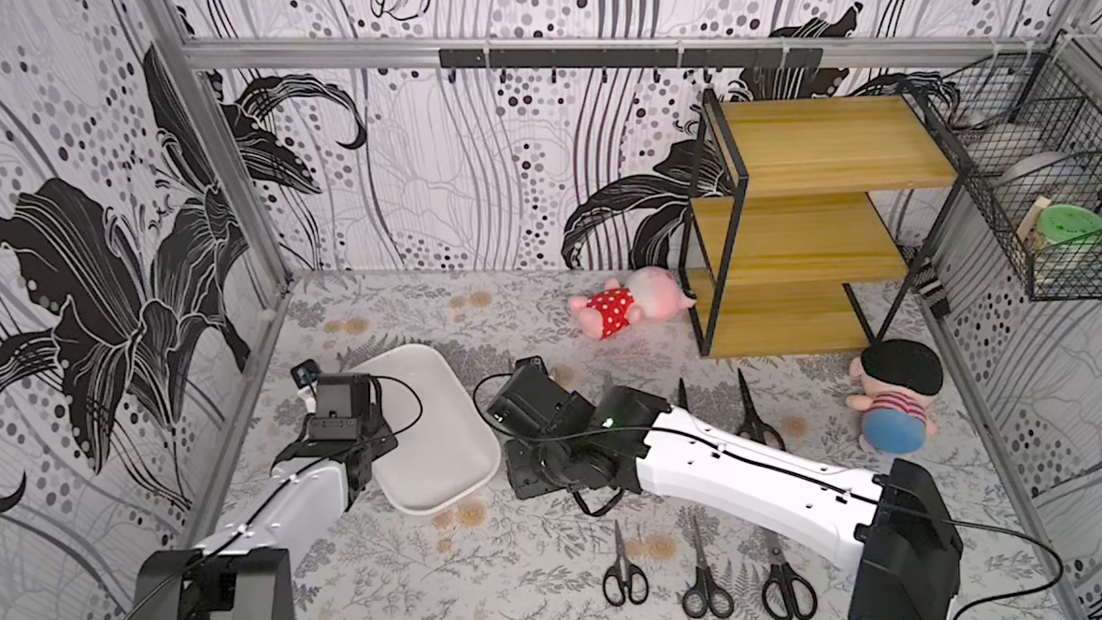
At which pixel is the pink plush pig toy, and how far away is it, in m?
(652, 293), 1.118 m
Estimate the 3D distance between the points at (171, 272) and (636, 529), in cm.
73.5
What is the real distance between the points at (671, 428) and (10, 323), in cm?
65.6
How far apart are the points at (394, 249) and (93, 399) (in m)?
0.547
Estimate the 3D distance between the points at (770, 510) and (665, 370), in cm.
59.8
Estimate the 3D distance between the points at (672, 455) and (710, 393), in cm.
54.5
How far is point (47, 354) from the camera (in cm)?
73.8
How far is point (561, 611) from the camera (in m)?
0.863
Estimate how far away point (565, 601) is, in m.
0.872
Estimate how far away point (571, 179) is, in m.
1.136
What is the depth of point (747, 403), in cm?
105.5
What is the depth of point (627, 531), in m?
0.929
